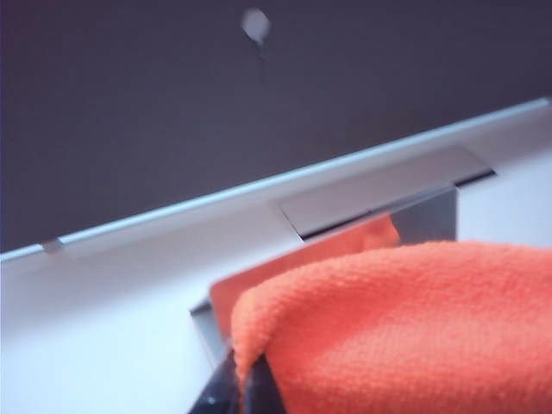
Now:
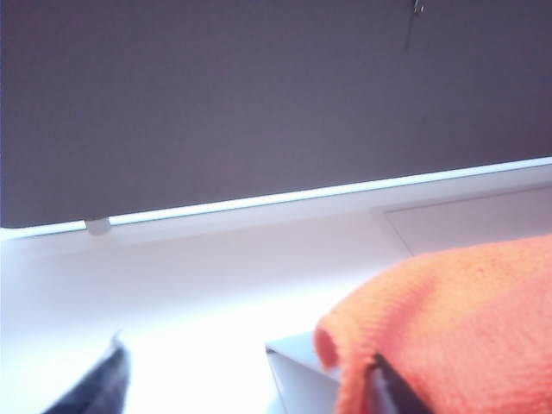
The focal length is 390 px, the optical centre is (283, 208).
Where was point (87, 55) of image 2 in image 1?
[24, 125]
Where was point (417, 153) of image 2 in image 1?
[295, 154]
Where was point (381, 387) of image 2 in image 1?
on the gripper
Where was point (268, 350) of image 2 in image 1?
[191, 313]
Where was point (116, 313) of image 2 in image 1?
[76, 307]
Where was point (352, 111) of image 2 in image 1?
[235, 133]
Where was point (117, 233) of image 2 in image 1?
[68, 249]
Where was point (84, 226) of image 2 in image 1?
[41, 248]
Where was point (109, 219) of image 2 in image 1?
[60, 239]
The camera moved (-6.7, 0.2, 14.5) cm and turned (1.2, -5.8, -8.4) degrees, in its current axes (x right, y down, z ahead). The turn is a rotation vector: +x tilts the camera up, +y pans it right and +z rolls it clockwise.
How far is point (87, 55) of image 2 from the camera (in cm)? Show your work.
Match in image 1: (24, 125)
Lens distortion: small
With the camera's turn undone = (24, 125) rotated by (-1.2, 5.8, 8.4) degrees = (91, 106)
Disparity in y = 106 - 55 = 51 px
Pixels from centre = 106 - 208 = -102 px
Depth = (focal length * move down - pixels from centre * move ahead) / disparity = (390 * 0.2 - (-102) * 14.5) / 51 = (78 - (-1479)) / 51 = 1557 / 51 = 30.5 cm
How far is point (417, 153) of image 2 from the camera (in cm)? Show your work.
Match in image 1: (295, 154)
Lens distortion: small
With the camera's turn undone = (295, 154) rotated by (-1.2, 5.8, 8.4) degrees = (342, 167)
Disparity in x = 342 - 417 = -75 px
Pixels from centre = 342 - 283 = 59 px
Depth = (focal length * move right - pixels from centre * move ahead) / disparity = (390 * (-6.7) - 59 * 14.5) / (-75) = (-2613 - 855.5) / (-75) = -3468.5 / (-75) = 46.2 cm
